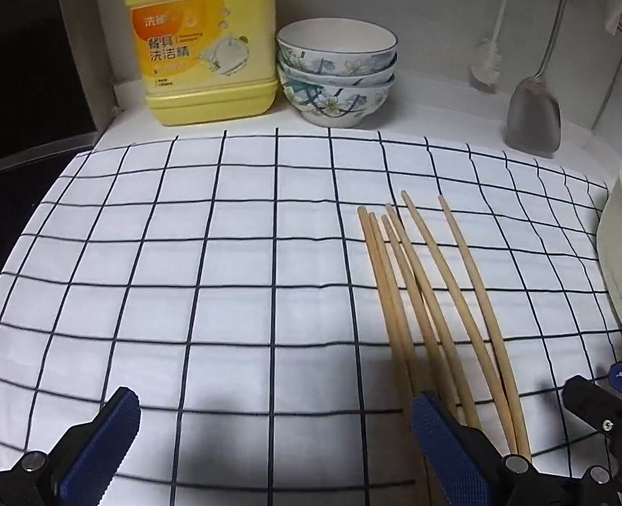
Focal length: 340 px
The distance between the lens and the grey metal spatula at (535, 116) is 0.33 m.
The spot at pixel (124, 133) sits 0.33 m from the camera.
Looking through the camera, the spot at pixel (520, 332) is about 0.20 m away.
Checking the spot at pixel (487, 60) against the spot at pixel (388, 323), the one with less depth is the spot at pixel (388, 323).
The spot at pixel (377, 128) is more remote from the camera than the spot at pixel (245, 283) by 0.15 m.
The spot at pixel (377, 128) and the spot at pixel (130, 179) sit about 0.25 m from each other.
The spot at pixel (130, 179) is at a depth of 0.26 m.
